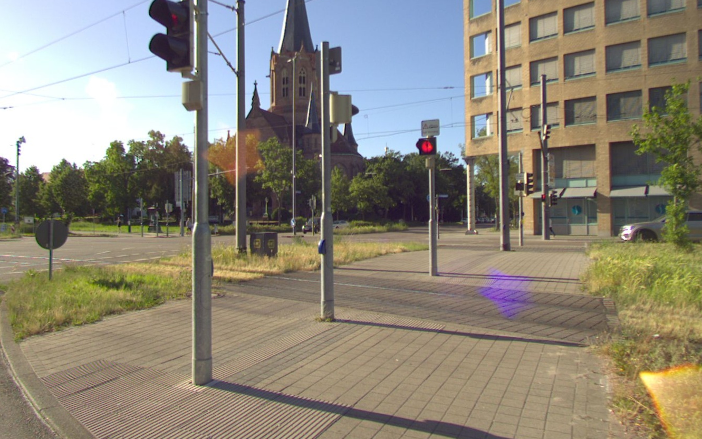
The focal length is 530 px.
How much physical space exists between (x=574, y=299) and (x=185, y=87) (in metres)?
7.03

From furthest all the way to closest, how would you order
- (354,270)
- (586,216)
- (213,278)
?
1. (586,216)
2. (354,270)
3. (213,278)

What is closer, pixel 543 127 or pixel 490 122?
pixel 543 127

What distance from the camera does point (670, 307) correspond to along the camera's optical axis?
782 cm

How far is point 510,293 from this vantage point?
9286 mm

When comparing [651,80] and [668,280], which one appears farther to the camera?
[651,80]

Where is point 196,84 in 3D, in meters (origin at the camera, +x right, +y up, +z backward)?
(-1.26, 1.07, -4.15)

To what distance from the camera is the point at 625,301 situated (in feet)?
27.3

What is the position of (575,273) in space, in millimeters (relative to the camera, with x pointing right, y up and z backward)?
(4924, -1149, -12207)

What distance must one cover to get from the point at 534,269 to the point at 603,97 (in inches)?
1285

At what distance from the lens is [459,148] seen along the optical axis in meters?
59.2

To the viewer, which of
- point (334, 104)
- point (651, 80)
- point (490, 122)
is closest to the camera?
point (334, 104)

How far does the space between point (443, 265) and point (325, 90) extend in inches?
330

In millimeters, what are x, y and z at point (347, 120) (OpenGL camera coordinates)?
(-58, 1289, -7017)

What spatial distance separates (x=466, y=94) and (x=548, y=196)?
1358 centimetres

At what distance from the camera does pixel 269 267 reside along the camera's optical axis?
42.4 ft

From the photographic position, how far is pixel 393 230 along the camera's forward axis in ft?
211

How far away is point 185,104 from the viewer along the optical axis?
4.24 metres

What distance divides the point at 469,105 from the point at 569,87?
858cm

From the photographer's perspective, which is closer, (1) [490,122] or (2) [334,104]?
(2) [334,104]

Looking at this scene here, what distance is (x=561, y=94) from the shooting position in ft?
138

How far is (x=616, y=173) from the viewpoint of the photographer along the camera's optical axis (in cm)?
4078

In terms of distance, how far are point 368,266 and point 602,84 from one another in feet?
112
